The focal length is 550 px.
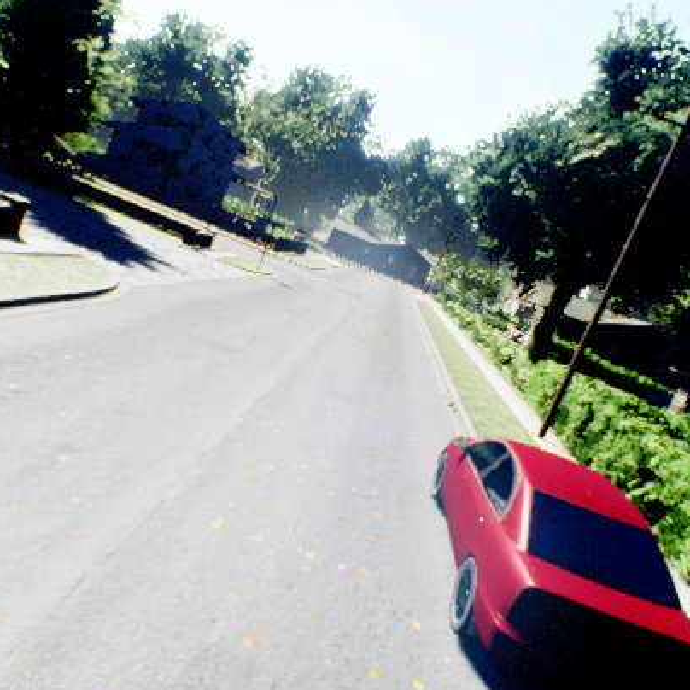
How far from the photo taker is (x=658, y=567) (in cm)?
508

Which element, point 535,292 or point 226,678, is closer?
point 226,678

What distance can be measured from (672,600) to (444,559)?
254 cm

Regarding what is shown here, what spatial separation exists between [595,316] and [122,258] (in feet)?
44.7

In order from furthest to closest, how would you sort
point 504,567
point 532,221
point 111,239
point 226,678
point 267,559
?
point 532,221, point 111,239, point 267,559, point 504,567, point 226,678

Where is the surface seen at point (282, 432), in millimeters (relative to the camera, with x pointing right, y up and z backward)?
(-944, -1340, -8530)

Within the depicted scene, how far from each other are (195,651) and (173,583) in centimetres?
69

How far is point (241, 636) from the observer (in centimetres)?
434

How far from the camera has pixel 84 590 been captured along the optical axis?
4189 millimetres

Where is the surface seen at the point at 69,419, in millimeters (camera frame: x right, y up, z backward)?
(-3162, -842, -6463)

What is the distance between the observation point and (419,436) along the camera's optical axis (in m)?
11.2

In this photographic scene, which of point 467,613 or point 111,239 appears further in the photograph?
point 111,239

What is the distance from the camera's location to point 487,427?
45.1 feet

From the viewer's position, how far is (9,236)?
13455mm

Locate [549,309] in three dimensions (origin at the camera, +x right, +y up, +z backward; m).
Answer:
(14.98, 2.61, -39.34)

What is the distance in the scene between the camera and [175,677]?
149 inches

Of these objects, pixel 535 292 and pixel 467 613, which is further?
pixel 535 292

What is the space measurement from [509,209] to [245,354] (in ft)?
96.5

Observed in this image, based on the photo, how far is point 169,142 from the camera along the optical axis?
4737 cm

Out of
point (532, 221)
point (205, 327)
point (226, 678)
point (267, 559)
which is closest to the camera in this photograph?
point (226, 678)

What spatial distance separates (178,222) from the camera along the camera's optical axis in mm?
27941

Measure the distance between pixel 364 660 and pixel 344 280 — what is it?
4019 cm

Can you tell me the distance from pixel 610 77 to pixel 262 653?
3654 cm
